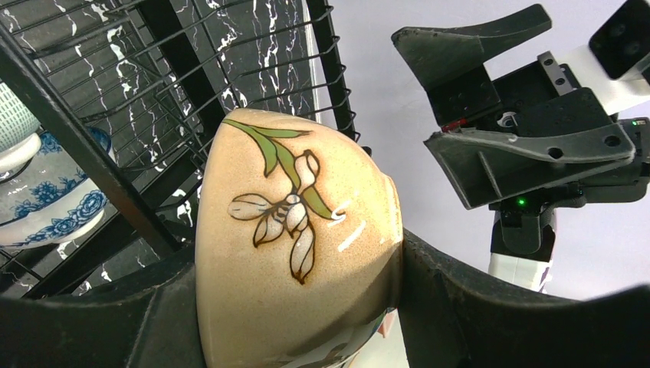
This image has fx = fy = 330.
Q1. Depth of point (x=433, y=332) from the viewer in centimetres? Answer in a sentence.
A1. From the lens, point (x=433, y=332) is about 8.6 centimetres away.

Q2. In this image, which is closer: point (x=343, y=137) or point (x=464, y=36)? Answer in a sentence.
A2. Of point (x=343, y=137) and point (x=464, y=36), the lower depth value goes to point (x=343, y=137).

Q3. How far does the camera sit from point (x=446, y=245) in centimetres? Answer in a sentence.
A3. Point (x=446, y=245) is at a depth of 80.1 centimetres.

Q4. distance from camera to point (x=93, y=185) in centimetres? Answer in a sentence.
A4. The depth of point (x=93, y=185) is 23.6 centimetres.

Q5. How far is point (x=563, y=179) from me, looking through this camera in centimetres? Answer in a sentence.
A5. The estimated depth of point (x=563, y=179) from the camera is 21.4 centimetres.

